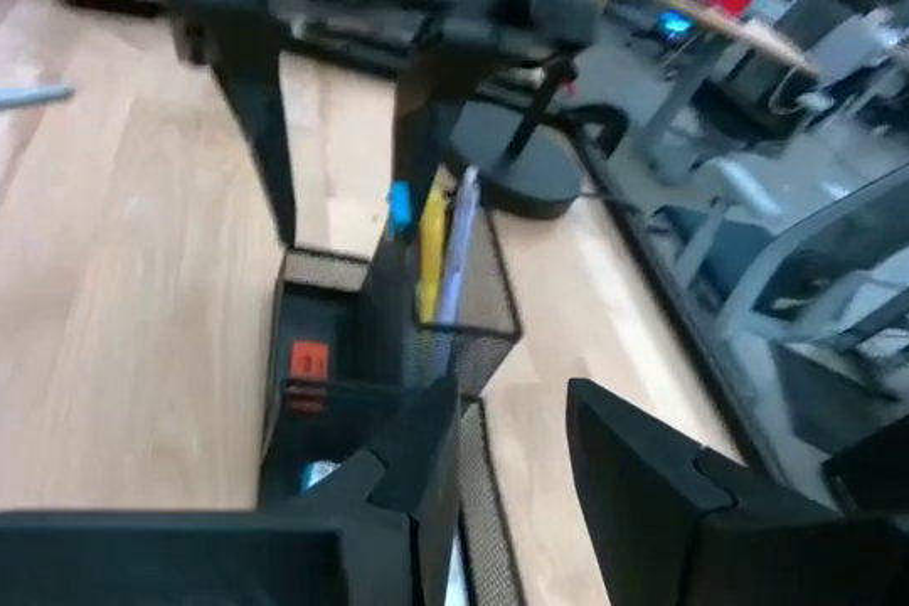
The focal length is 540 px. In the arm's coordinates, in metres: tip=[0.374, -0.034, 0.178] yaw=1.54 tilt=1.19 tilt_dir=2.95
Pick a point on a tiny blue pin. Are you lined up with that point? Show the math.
Tiny blue pin: at (399, 216)
Spot straight below the gripper: below the picture
Error right in the picture ≈ -0.019 m
Error up in the picture ≈ 0.104 m
Picture right, in the arm's axes = (cos(yaw), sin(yaw)) = (cos(1.54), sin(1.54)) = (0.031, 1.000)
Picture up, in the arm's axes = (-sin(yaw), cos(yaw)) = (-1.000, 0.031)
Move = error right × picture right + error up × picture up = -0.019 × (0.031, 1.000) + 0.104 × (-1.000, 0.031) = (-0.105, -0.016) m
New position = tip + move = (0.374, -0.034) + (-0.105, -0.016) = (0.269, -0.050) m
Length of the move = √((-0.105)² + (-0.016)²) = 0.106 m
Lined up (within 0.02 m)? 0.106 ≥ 0.02, so no
